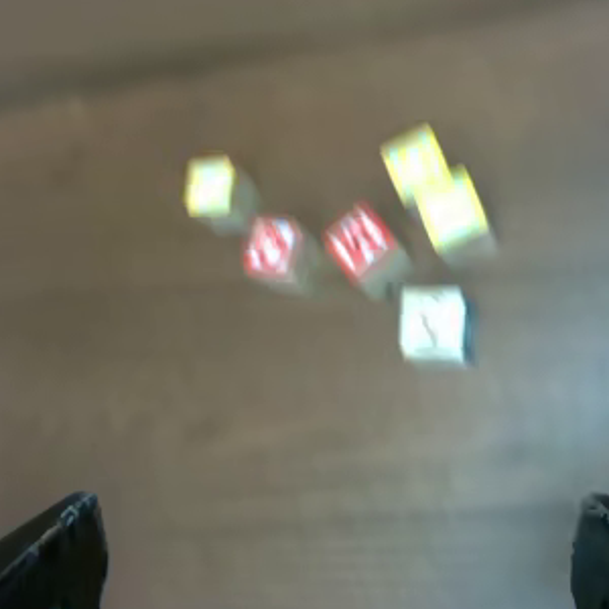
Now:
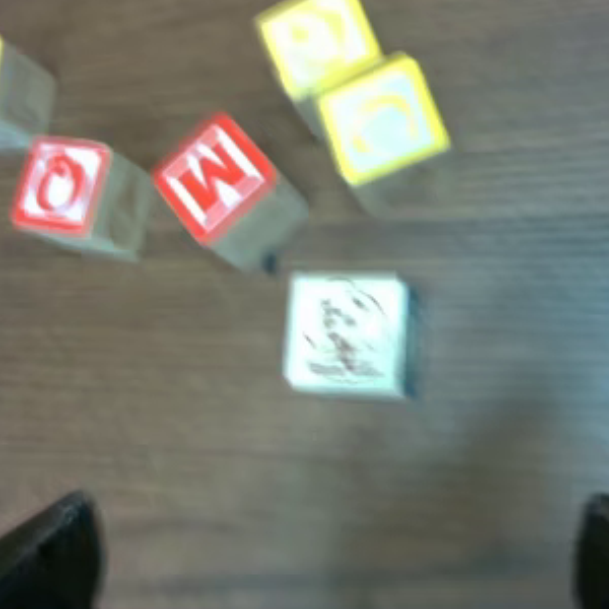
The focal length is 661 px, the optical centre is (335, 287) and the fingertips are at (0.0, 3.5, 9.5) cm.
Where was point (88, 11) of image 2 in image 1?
[276, 141]
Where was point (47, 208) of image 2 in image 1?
[266, 263]
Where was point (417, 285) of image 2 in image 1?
[473, 304]
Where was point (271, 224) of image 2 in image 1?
[390, 272]
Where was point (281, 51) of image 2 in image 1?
[392, 167]
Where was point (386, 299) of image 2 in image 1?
[454, 306]
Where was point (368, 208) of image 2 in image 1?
[446, 261]
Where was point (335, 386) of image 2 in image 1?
[428, 358]
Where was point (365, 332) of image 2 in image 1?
[442, 324]
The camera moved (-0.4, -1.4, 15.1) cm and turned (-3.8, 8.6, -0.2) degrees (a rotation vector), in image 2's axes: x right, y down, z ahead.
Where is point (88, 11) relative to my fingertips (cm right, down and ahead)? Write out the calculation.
Match in image 1: (276, 141)
Lens distortion: small
Corrected for the turn = (276, 141) rotated by (3.8, -8.6, 0.2) degrees = (172, 89)
Parallax in x = 172 - 88 = 84 px
Pixels from centre = 172 - 335 = -163 px
Depth = (focal length * move right - pixels from centre * move ahead) / parallax = (661 * (-0.4) - (-163) * 15.1) / 84 = (-264.4 - (-2461.3)) / 84 = 2196.9 / 84 = 26.2 cm
Right of the camera: about -9.9 cm
Down from the camera: about -11.1 cm
Offset = (right, down, depth) - fingertips = (-9.9, -11.1, 26.2) - (0.0, 3.5, 9.5) = (-9.9, -14.6, 16.7) cm
Between the fingers? no
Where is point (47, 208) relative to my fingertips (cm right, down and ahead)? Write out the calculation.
Match in image 1: (266, 263)
Lens distortion: small
Corrected for the turn = (266, 263) rotated by (3.8, -8.6, 0.2) degrees = (163, 217)
Parallax in x = 163 - 47 = 116 px
Pixels from centre = 163 - 335 = -172 px
Depth = (focal length * move right - pixels from centre * move ahead) / parallax = (661 * (-0.4) - (-172) * 15.1) / 116 = (-264.4 - (-2597.2)) / 116 = 2332.8 / 116 = 20.1 cm
Right of the camera = (x - centre x) * depth / focal length = (47 - 335) * 20.1 / 661 = -8.8 cm
Down from the camera = (y - centre y) * depth / focal length = (208 - 287) * 20.1 / 661 = -2.4 cm
Offset = (right, down, depth) - fingertips = (-8.8, -2.4, 20.1) - (0.0, 3.5, 9.5) = (-8.8, -5.9, 10.6) cm
Between the fingers? no
